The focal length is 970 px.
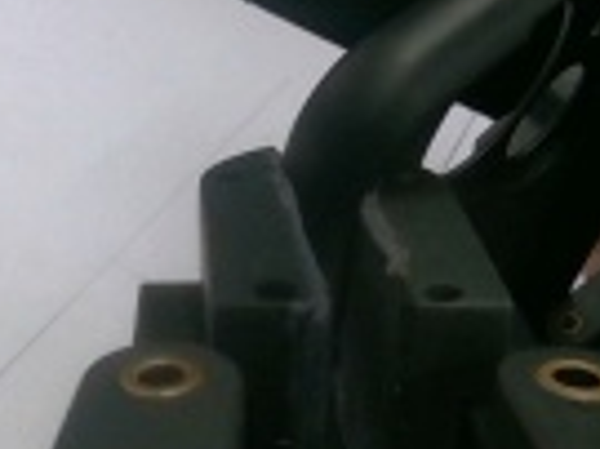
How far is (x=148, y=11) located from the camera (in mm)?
519

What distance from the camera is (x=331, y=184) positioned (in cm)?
11.0

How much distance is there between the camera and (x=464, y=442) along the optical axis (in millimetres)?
87

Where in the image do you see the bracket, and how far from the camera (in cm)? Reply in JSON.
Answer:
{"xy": [464, 33], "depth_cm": 11.3}

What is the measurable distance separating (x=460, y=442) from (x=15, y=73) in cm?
38.7

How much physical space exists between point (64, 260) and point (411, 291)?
287mm

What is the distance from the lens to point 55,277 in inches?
13.60

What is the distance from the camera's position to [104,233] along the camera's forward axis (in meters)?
0.373

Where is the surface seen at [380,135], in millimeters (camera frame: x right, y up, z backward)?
(9, 10, -109)

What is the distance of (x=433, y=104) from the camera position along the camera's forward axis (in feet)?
0.364

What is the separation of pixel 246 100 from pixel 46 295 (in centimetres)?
18.4

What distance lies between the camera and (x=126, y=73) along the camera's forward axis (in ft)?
1.535

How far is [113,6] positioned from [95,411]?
0.461 m

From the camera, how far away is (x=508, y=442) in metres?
0.075

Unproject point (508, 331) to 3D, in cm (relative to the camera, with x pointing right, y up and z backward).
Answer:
(1.8, -0.9, -8.5)
